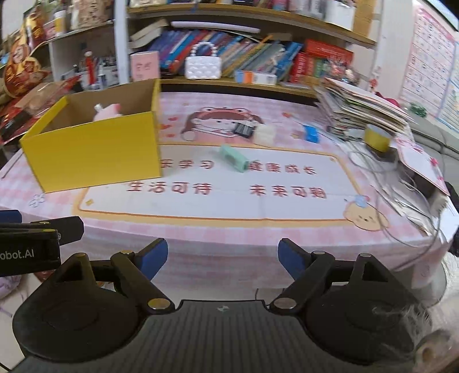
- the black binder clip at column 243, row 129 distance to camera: 48 cm
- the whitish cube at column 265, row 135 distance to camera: 44 cm
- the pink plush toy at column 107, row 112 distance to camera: 39 cm
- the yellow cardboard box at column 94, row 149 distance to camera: 28 cm
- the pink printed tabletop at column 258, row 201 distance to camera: 34 cm
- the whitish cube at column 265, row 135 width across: 5 cm
